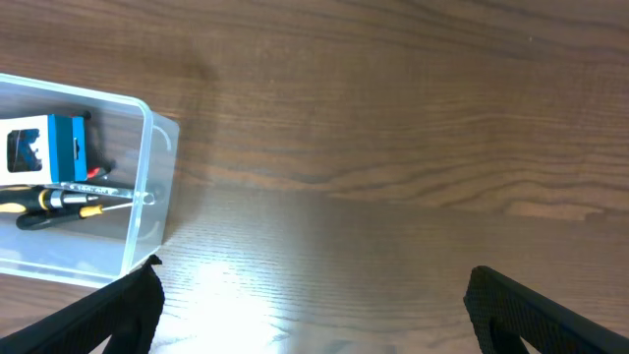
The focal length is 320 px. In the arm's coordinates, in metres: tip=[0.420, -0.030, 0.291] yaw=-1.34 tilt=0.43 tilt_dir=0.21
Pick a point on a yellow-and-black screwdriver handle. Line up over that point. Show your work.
Yellow-and-black screwdriver handle: pixel (23, 198)
Spot straight below the gripper: (311, 204)
Gap right in the image ~ -0.332 m
Gap up in the image ~ 0.009 m
Image right, in the arm's axes = (cos(yaw), sin(yaw)) = (cos(-1.34), sin(-1.34)) = (0.229, -0.973)
Image up, in the arm's axes = (-sin(yaw), cos(yaw)) = (0.973, 0.229)
Move = gap right * image right + gap up * image up = -0.332 * (0.229, -0.973) + 0.009 * (0.973, 0.229) = (-0.067, 0.325) m
Goal = tip + move = (0.420, -0.030) + (-0.067, 0.325) = (0.353, 0.295) m
Distance to move = sqrt((-0.067)**2 + 0.325**2) = 0.332 m
Lined up already (within 0.02 m)? 0.332 >= 0.02, so no
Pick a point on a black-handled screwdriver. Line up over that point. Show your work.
Black-handled screwdriver: pixel (31, 221)
Spot straight below the gripper: (311, 204)
Gap right in the image ~ -0.333 m
Gap up in the image ~ -0.020 m
Image right, in the arm's axes = (cos(yaw), sin(yaw)) = (cos(-1.34), sin(-1.34)) = (0.229, -0.973)
Image up, in the arm's axes = (-sin(yaw), cos(yaw)) = (0.973, 0.229)
Move = gap right * image right + gap up * image up = -0.333 * (0.229, -0.973) + (-0.020) * (0.973, 0.229) = (-0.096, 0.319) m
Goal = tip + move = (0.420, -0.030) + (-0.096, 0.319) = (0.324, 0.289) m
Distance to move = sqrt((-0.096)**2 + 0.319**2) = 0.333 m
Lined up already (within 0.02 m)? 0.333 >= 0.02, so no
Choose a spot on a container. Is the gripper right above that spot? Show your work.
Container: pixel (84, 252)
Spot straight below the gripper: (311, 204)
Gap right in the image ~ -0.288 m
Gap up in the image ~ -0.062 m
Image right, in the arm's axes = (cos(yaw), sin(yaw)) = (cos(-1.34), sin(-1.34)) = (0.229, -0.973)
Image up, in the arm's axes = (-sin(yaw), cos(yaw)) = (0.973, 0.229)
Move = gap right * image right + gap up * image up = -0.288 * (0.229, -0.973) + (-0.062) * (0.973, 0.229) = (-0.126, 0.266) m
Goal = tip + move = (0.420, -0.030) + (-0.126, 0.266) = (0.294, 0.236) m
Distance to move = sqrt((-0.126)**2 + 0.266**2) = 0.294 m
Lined up (within 0.02 m)? 0.294 >= 0.02, so no
